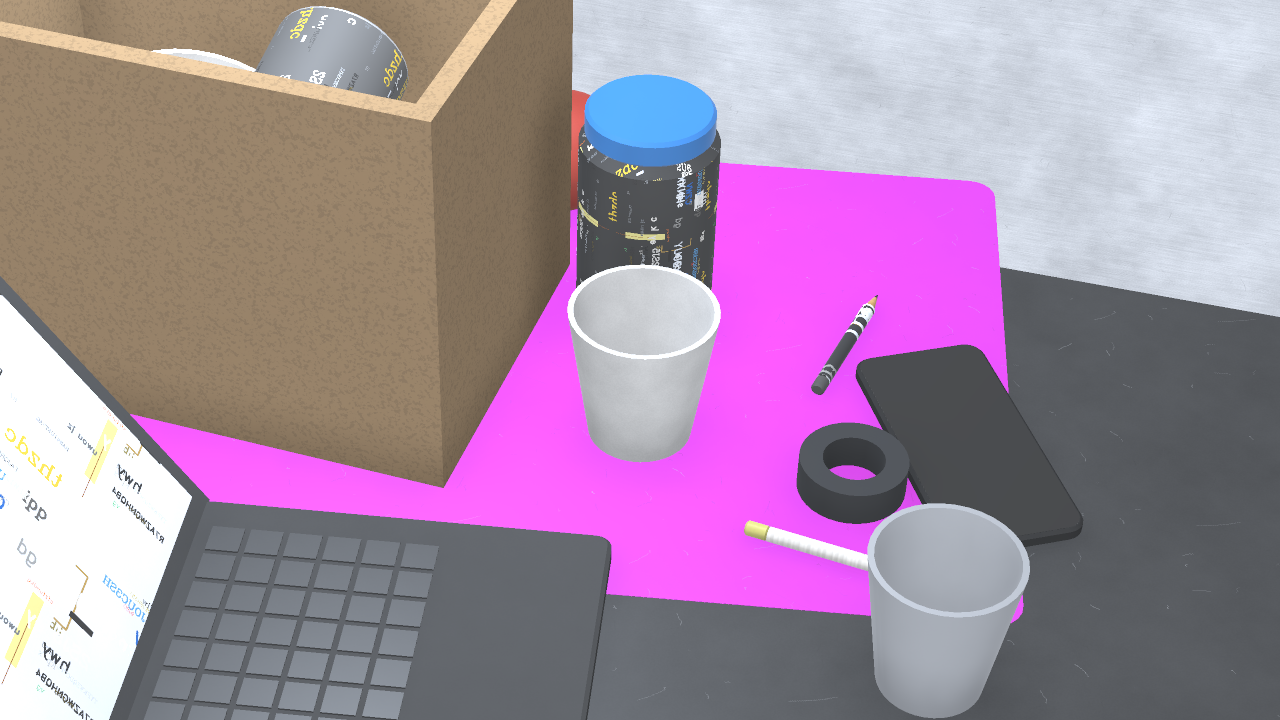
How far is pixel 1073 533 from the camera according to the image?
109.8 centimetres

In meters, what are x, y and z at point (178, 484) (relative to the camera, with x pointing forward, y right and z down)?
(1.071, -0.224, 0.060)

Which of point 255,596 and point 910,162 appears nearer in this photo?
point 255,596

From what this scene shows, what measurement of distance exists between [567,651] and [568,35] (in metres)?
0.338

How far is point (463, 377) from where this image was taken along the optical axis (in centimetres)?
111.0

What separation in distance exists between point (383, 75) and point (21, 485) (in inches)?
11.78

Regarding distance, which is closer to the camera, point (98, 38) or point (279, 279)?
point (279, 279)

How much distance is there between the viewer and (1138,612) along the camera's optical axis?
1064 mm

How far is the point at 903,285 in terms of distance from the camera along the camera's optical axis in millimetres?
1261

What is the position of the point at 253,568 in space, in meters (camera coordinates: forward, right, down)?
(1.051, -0.184, 0.099)

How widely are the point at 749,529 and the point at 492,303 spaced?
17.6 cm

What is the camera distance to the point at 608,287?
113.6 cm

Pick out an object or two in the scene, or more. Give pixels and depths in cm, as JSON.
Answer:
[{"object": "cup", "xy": [948, 578], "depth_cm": 102.3}, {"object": "phone", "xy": [968, 440], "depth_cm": 114.5}]

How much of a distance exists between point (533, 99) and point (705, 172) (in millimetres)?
98

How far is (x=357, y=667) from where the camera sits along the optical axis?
100.4cm

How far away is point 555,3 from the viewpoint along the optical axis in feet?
3.696

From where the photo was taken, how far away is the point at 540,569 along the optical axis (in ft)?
3.469
